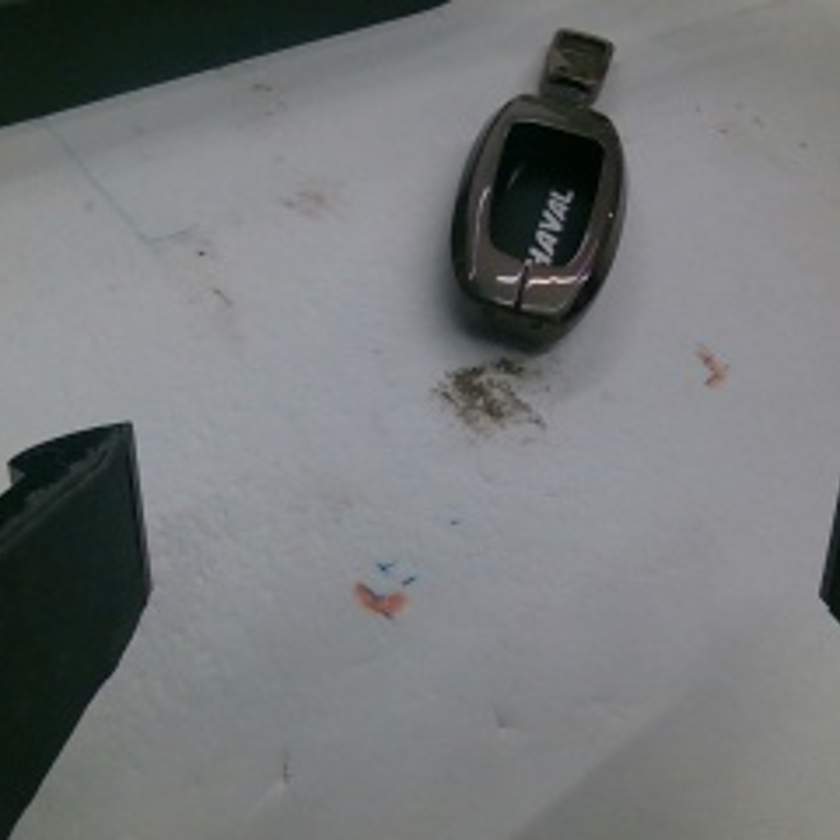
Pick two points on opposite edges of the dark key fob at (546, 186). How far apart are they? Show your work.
Physical size: about 4.0 cm
Edge pixels: (466, 166), (622, 205)
Size in pixels = sqrt((622 - 466)^2 + (205 - 166)^2) = 161 px
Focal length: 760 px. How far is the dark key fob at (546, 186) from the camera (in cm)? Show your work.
Depth = focal length * physical size / size in pixels = 760 * 4.0 / 161 = 18.9 cm
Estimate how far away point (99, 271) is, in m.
0.174
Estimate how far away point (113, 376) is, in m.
0.157
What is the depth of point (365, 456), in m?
0.153
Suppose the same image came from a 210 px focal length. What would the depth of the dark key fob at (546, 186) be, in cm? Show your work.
Depth = focal length * physical size / size in pixels = 210 * 4.0 / 161 = 5.2 cm
